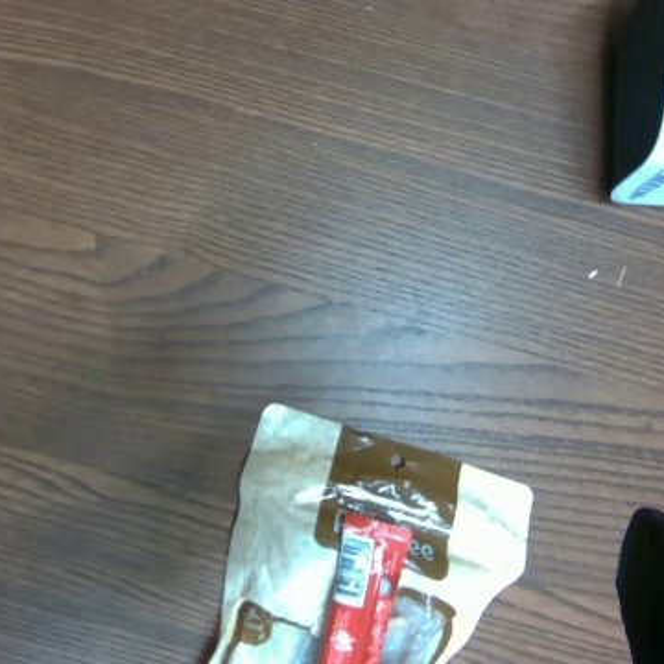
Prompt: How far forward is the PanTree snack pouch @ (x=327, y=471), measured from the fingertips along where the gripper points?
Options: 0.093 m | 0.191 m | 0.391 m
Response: 0.191 m

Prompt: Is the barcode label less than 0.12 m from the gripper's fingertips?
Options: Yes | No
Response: No

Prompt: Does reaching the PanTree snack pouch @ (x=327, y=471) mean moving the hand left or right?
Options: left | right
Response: right

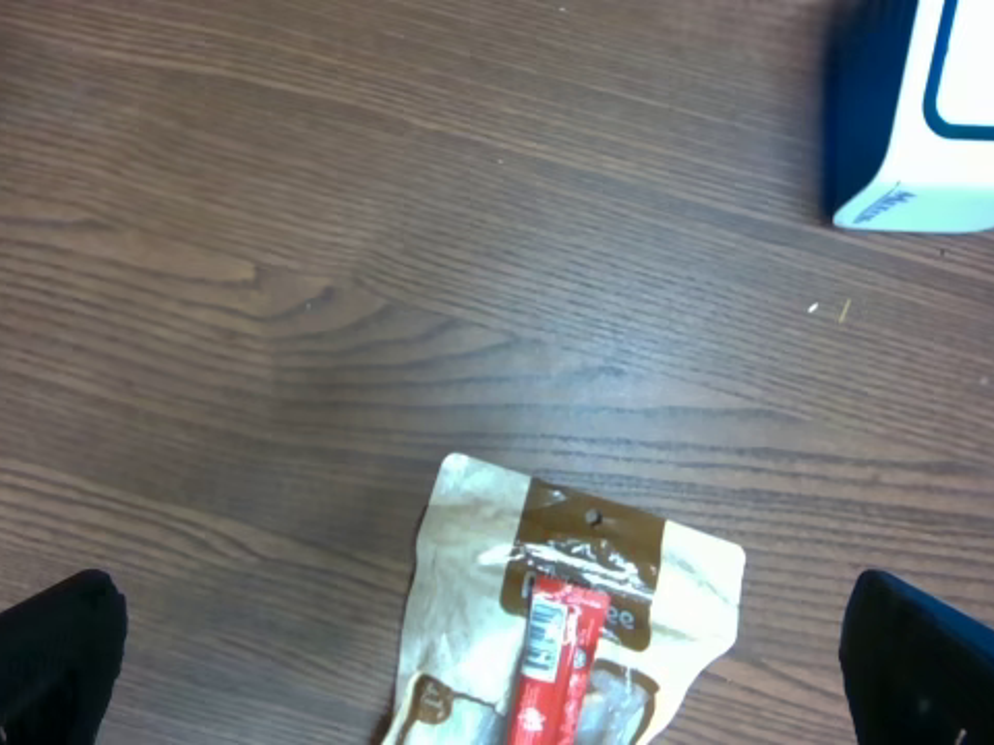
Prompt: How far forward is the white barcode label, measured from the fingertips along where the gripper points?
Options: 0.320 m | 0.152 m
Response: 0.152 m

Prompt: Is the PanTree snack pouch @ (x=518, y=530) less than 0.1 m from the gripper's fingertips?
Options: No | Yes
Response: No

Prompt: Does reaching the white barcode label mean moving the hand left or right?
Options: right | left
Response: right

